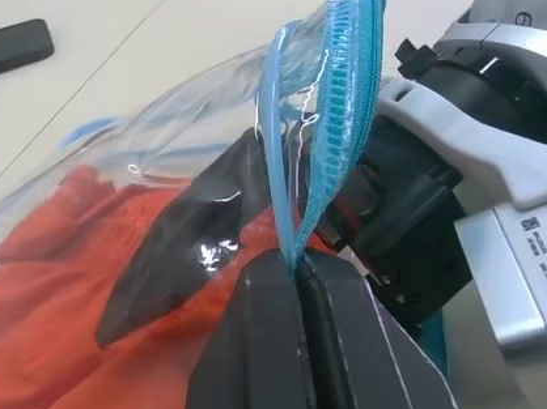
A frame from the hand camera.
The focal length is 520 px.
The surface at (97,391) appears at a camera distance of 13.6 cm.
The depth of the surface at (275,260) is 8.4 cm.
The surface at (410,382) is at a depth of 6.2 cm.
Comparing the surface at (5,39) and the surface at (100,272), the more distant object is the surface at (5,39).
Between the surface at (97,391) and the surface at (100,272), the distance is 4.0 cm.
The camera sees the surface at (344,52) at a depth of 11.2 cm.
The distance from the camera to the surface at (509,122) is 14.4 cm.
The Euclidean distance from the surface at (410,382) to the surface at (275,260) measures 3.0 cm.
